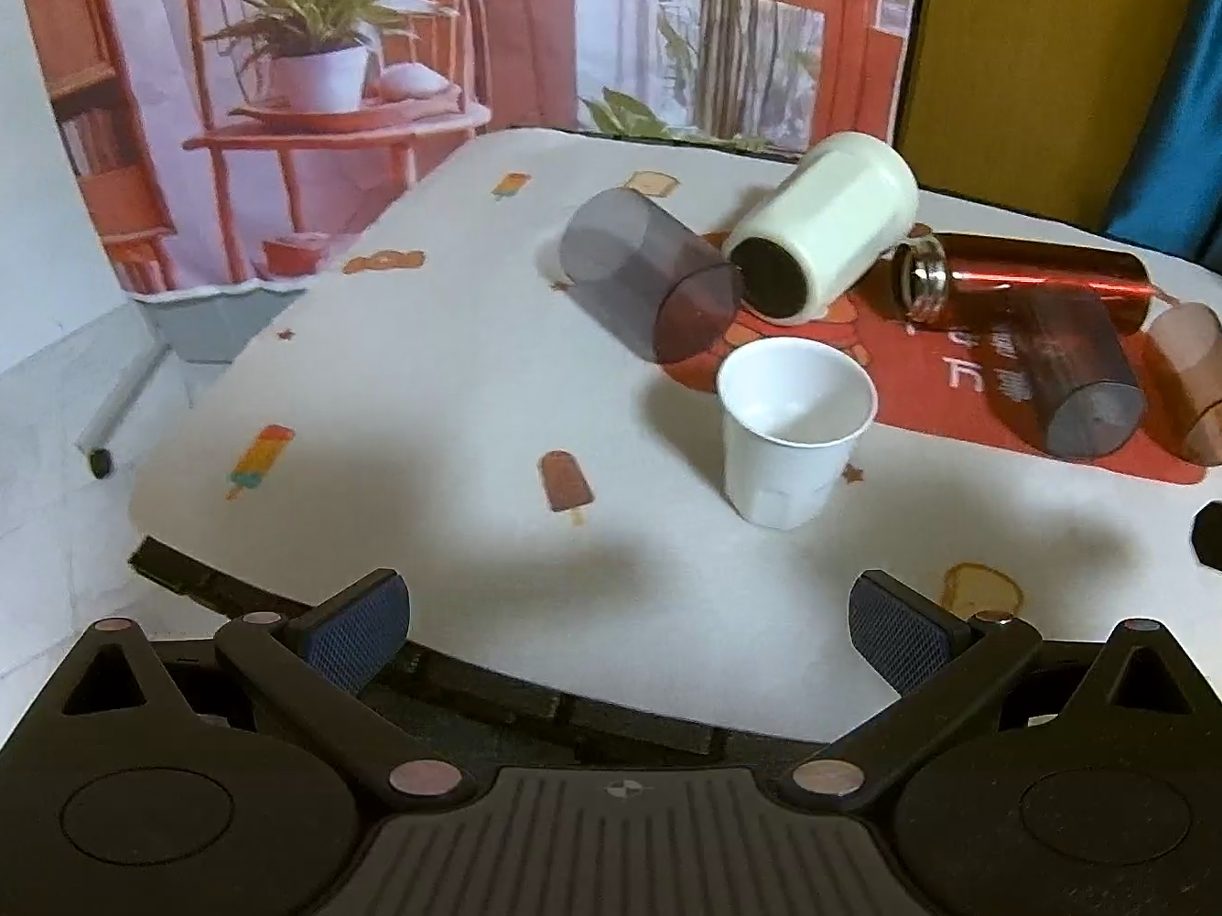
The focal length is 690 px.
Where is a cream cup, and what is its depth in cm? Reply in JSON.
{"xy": [823, 223], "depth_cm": 37.7}
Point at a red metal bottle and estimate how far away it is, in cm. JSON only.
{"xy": [1033, 273], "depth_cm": 38.1}
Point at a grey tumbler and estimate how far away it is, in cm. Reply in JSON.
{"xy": [648, 286], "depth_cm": 35.6}
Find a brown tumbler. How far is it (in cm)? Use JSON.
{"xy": [1202, 382], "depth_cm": 31.5}
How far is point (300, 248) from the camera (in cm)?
92.7
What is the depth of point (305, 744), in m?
0.067
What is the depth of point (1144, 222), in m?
0.532
